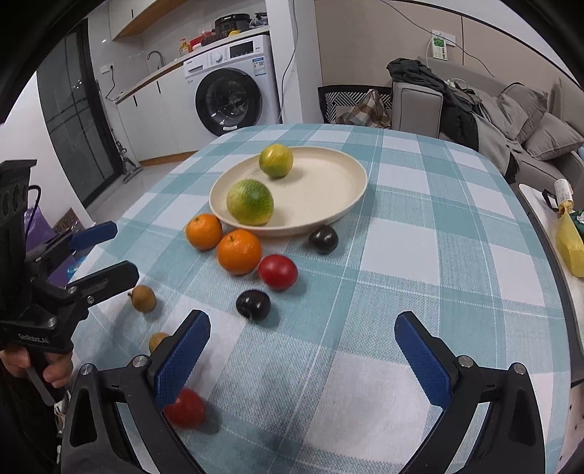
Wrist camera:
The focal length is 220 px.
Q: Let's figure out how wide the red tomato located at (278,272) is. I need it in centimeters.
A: About 3 cm across.
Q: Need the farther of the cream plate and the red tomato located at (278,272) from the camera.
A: I think the cream plate.
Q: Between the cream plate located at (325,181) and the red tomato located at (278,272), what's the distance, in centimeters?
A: About 17 cm apart.
